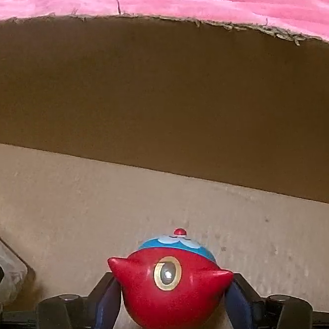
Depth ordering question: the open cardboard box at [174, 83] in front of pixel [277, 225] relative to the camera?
yes

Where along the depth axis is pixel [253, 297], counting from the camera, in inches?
approximately 4.1 inches

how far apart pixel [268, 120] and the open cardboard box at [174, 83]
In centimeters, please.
approximately 4.4 centimeters

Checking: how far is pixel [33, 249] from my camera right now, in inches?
approximately 9.0 inches

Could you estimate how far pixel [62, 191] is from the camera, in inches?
approximately 9.7 inches

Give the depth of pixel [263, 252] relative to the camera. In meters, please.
approximately 0.207 meters

